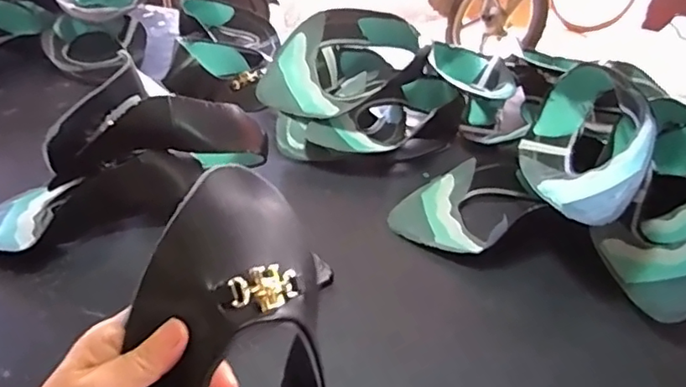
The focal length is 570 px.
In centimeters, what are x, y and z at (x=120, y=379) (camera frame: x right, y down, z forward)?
(-10.6, 8.9, 27.3)

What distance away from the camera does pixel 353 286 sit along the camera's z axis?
601 mm

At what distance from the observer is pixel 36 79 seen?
987 millimetres

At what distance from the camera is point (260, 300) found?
12.05 inches

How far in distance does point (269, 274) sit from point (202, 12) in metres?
0.976

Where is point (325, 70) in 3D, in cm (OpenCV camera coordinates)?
(-2.5, -18.2, 85.4)

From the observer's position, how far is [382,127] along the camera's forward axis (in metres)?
0.867

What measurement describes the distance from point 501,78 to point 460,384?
1.804 feet

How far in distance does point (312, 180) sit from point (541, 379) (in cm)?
38.8

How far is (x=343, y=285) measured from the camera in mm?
599

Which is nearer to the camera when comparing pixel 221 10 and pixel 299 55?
pixel 299 55

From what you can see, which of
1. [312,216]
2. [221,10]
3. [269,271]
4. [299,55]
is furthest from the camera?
[221,10]

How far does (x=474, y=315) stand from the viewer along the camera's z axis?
556mm

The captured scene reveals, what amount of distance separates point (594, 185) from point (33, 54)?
97.8 centimetres

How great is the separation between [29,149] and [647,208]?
778 millimetres

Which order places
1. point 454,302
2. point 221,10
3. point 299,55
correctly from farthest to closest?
point 221,10
point 299,55
point 454,302

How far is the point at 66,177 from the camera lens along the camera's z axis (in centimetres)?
65.4

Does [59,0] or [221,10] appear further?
[221,10]

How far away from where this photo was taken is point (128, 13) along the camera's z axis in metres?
1.064

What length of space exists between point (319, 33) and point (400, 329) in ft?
1.566

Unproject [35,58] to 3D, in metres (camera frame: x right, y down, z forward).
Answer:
(-0.553, -0.243, 1.050)

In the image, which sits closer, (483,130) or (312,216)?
(312,216)

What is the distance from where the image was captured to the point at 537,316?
572 mm
